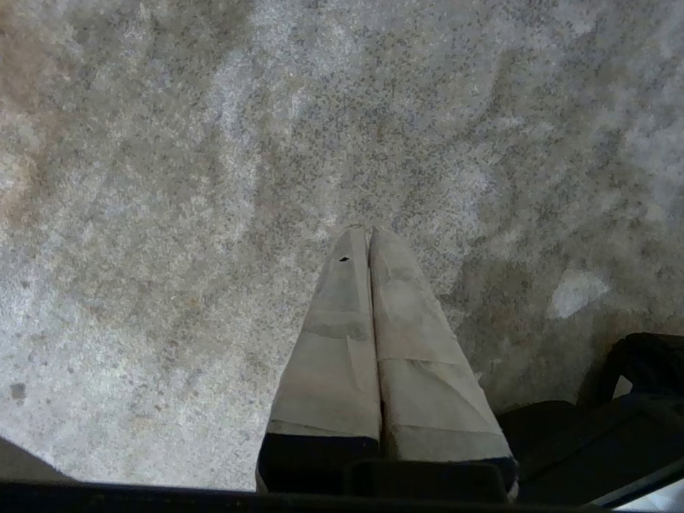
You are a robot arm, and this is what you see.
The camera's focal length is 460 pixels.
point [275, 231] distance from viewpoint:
0.49 m
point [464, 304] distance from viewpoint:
0.51 m
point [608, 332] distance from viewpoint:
0.52 m
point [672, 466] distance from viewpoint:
0.28 m
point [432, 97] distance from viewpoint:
0.46 m
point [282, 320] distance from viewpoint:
0.51 m
